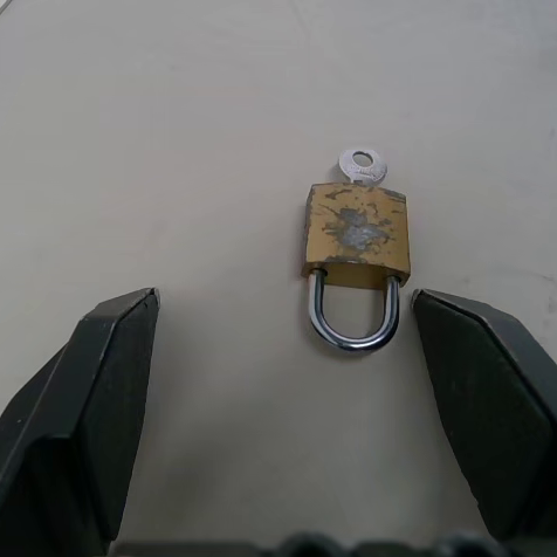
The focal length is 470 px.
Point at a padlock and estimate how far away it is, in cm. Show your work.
Pixel: (357, 219)
Opposite edges: (305, 249), (407, 249)
Span in pixels = 407 - 305 = 102 px
Physical span ≈ 2.2 cm
Distance = focal length * physical span / span in pixels = 470 * 2.2 / 102 = 10.1 cm
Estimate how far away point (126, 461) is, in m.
0.078
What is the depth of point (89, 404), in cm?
6.2
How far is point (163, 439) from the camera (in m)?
0.087
